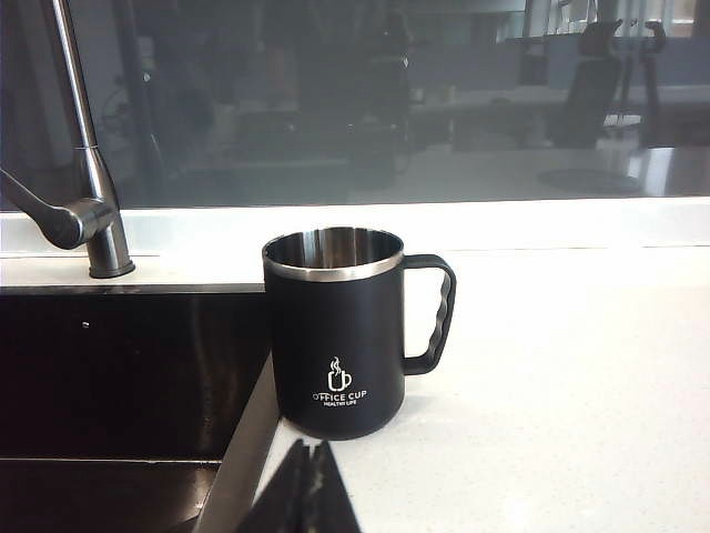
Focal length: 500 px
As for the black mug and the faucet, the farther away is the faucet.
The black mug at x=334, y=280 and the faucet at x=90, y=219 are 0.38 m apart.
A grasp on the black mug requires a jaw opening of about 0.11 m.
